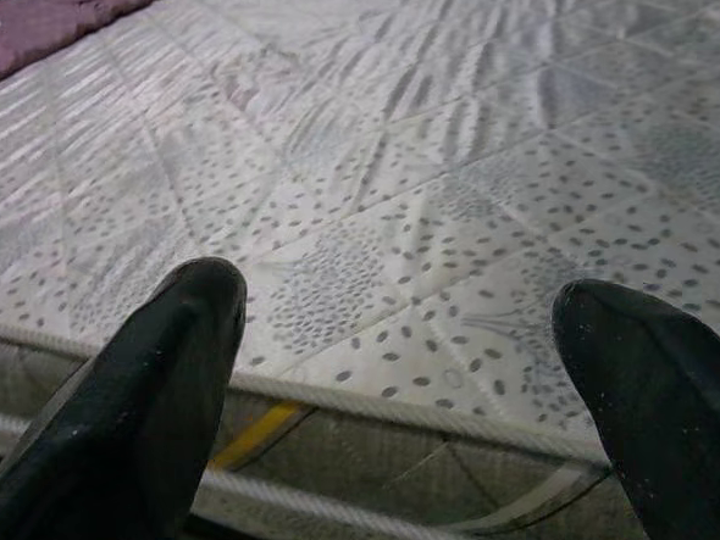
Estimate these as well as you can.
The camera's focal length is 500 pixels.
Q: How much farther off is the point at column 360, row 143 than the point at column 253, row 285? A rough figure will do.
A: 107 millimeters
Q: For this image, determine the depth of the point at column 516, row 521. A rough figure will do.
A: 234 millimeters
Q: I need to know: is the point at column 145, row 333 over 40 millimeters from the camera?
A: Yes
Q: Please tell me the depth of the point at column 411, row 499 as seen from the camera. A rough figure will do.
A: 254 millimeters
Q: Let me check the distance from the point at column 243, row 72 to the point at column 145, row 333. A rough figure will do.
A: 616 millimeters
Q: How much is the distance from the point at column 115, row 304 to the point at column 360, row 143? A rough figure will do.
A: 239 millimeters
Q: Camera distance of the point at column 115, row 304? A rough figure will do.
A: 350 millimeters
